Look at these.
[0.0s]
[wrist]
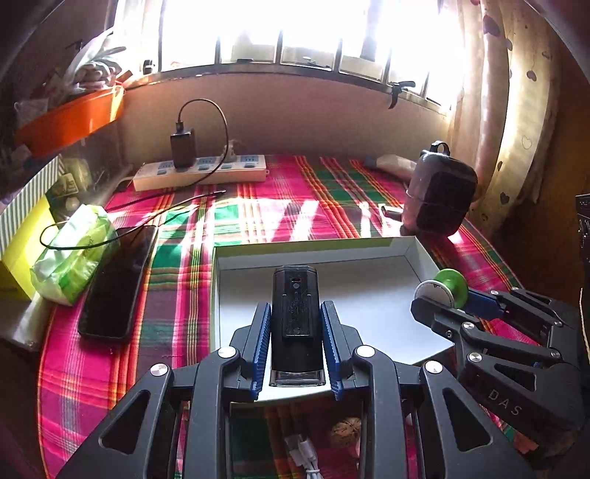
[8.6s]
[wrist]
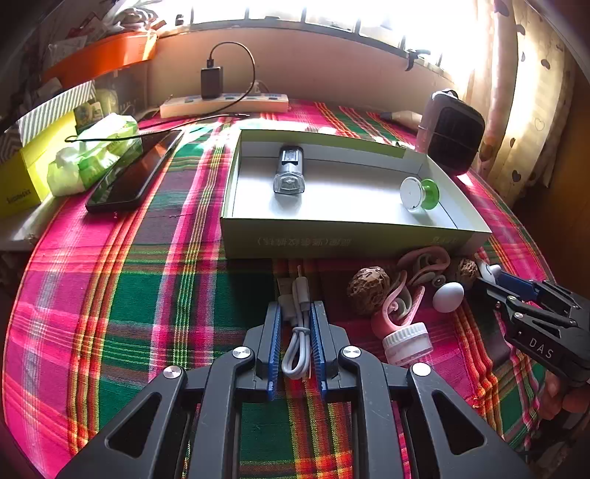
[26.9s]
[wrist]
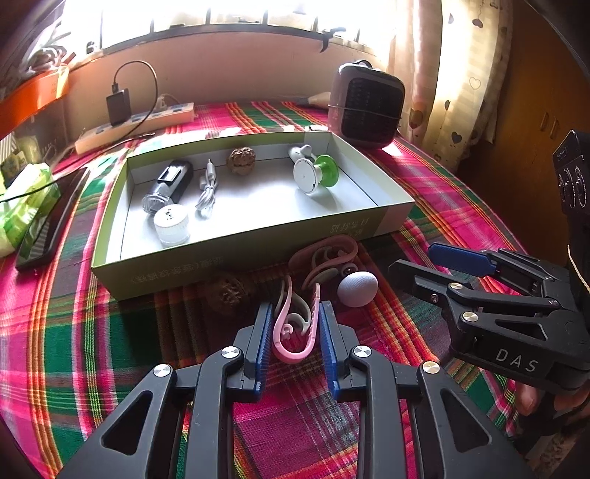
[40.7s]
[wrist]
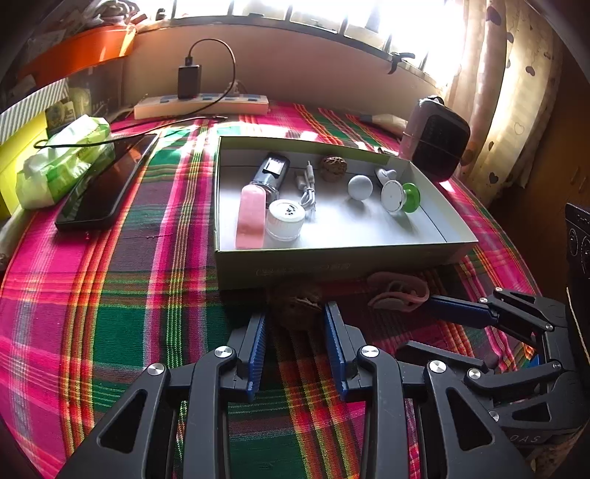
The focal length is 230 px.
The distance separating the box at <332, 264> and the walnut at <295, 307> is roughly three centimetres.
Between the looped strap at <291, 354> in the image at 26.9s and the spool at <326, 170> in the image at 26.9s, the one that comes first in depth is the looped strap.
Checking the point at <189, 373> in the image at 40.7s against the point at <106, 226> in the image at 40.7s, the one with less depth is the point at <189, 373> in the image at 40.7s.
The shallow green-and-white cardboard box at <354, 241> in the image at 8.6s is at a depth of fifteen centimetres.
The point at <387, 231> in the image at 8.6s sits fourteen centimetres from the camera.
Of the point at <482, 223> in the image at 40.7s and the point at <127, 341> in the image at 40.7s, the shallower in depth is the point at <127, 341> in the image at 40.7s.
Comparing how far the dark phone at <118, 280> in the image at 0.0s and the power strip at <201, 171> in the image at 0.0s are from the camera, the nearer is the dark phone.
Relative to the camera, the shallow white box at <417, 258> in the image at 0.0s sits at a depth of twenty-six centimetres.
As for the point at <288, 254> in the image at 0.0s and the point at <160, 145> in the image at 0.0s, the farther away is the point at <160, 145> in the image at 0.0s.
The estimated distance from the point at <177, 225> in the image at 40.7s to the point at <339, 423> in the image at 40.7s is seventeen centimetres.
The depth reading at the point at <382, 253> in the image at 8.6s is sixteen centimetres.
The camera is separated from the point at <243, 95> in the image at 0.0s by forty-one centimetres.
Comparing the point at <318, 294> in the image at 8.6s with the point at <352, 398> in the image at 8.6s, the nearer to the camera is the point at <352, 398> in the image at 8.6s.
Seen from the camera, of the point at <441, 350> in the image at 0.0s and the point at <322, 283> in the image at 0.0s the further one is the point at <322, 283> in the image at 0.0s.
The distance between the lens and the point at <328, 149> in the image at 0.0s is fifty-three centimetres.
